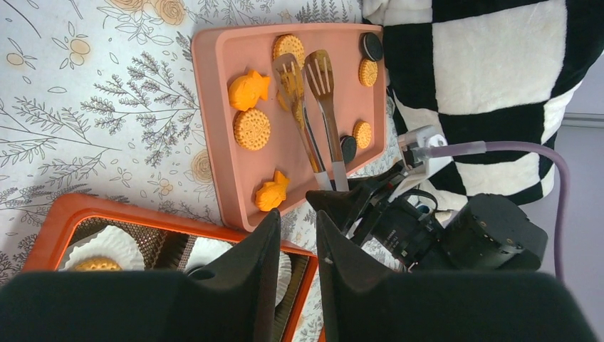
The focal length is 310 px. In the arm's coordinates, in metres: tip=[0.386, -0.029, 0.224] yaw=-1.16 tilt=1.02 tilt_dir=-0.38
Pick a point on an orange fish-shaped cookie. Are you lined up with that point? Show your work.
Orange fish-shaped cookie: at (248, 89)
Going straight down, the gripper lands at: (128, 159)
Error right in the picture ≈ 0.114 m
Error up in the picture ≈ 0.066 m
Picture right, in the arm's axes = (cos(yaw), sin(yaw)) = (cos(-1.16), sin(-1.16)) = (0.399, -0.917)
Picture up, in the arm's axes = (-sin(yaw), cos(yaw)) = (0.917, 0.399)
Move = error right × picture right + error up × picture up = 0.114 × (0.399, -0.917) + 0.066 × (0.917, 0.399) = (0.106, -0.078) m
New position = tip + move = (0.386, -0.029) + (0.106, -0.078) = (0.492, -0.107) m
Length of the move = √(0.106² + (-0.078)²) = 0.132 m
Lined up (within 0.02 m)? 0.132 ≥ 0.02, so no
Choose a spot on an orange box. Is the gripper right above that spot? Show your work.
Orange box: at (80, 214)
Going straight down, the gripper lands at: (128, 159)
Error right in the picture ≈ -0.054 m
Error up in the picture ≈ -0.027 m
Picture right, in the arm's axes = (cos(yaw), sin(yaw)) = (cos(-1.16), sin(-1.16)) = (0.399, -0.917)
Picture up, in the arm's axes = (-sin(yaw), cos(yaw)) = (0.917, 0.399)
Move = error right × picture right + error up × picture up = -0.054 × (0.399, -0.917) + (-0.027) × (0.917, 0.399) = (-0.046, 0.039) m
New position = tip + move = (0.386, -0.029) + (-0.046, 0.039) = (0.340, 0.010) m
Length of the move = √((-0.046)² + 0.039²) = 0.060 m
Lined up (within 0.02 m)? 0.060 ≥ 0.02, so no
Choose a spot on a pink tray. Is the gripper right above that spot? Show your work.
Pink tray: at (231, 49)
Going straight down, the gripper lands at: (128, 159)
Error right in the picture ≈ 0.107 m
Error up in the picture ≈ 0.108 m
Picture right, in the arm's axes = (cos(yaw), sin(yaw)) = (cos(-1.16), sin(-1.16)) = (0.399, -0.917)
Picture up, in the arm's axes = (-sin(yaw), cos(yaw)) = (0.917, 0.399)
Move = error right × picture right + error up × picture up = 0.107 × (0.399, -0.917) + 0.108 × (0.917, 0.399) = (0.142, -0.055) m
New position = tip + move = (0.386, -0.029) + (0.142, -0.055) = (0.528, -0.084) m
Length of the move = √(0.142² + (-0.055)²) = 0.152 m
Lined up (within 0.02 m)? 0.152 ≥ 0.02, so no
